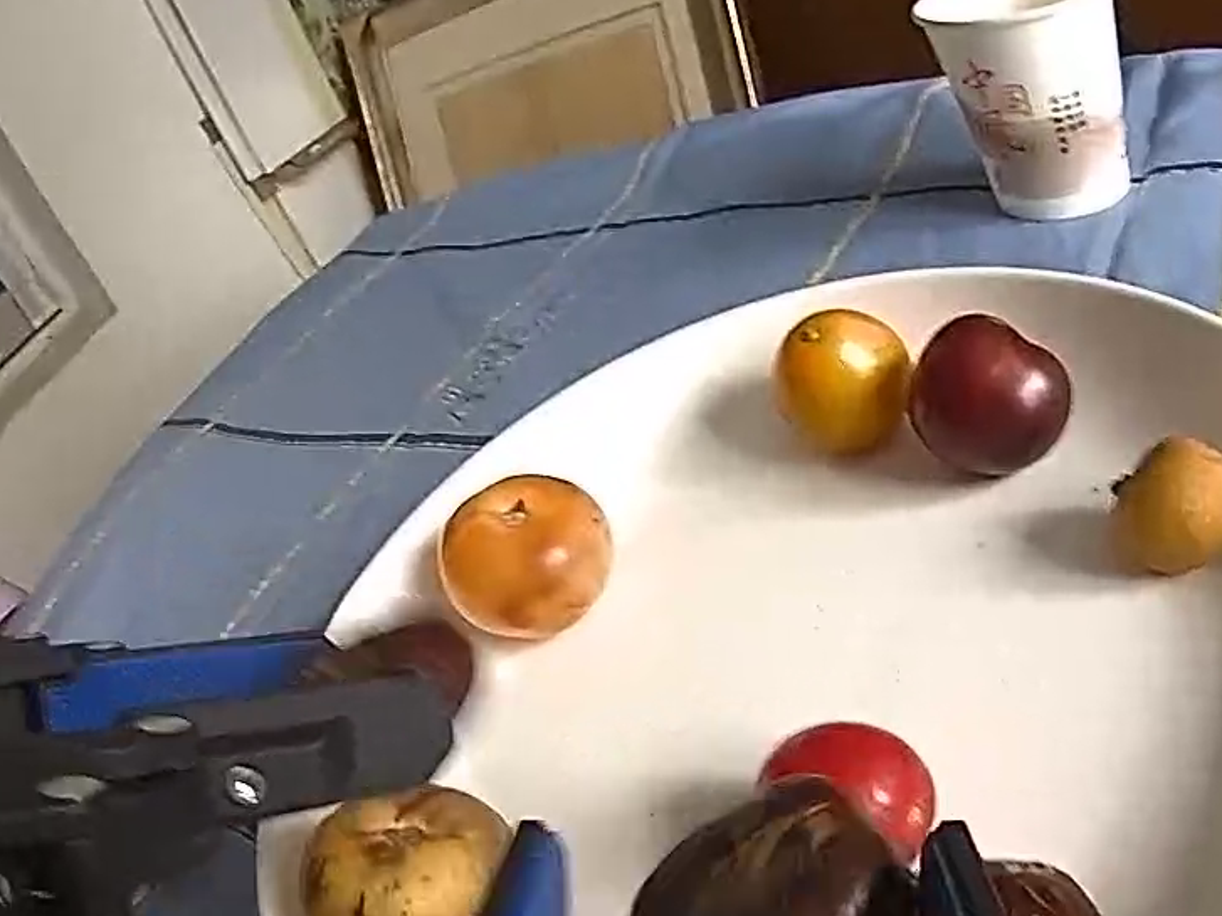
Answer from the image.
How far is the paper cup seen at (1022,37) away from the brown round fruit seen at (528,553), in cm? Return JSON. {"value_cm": 23.2}
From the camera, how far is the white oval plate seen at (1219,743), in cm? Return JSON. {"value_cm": 18.3}
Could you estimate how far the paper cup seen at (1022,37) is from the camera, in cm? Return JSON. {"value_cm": 30.0}
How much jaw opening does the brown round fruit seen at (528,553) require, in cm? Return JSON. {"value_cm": 4.4}
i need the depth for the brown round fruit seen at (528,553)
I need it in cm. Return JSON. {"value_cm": 25.3}
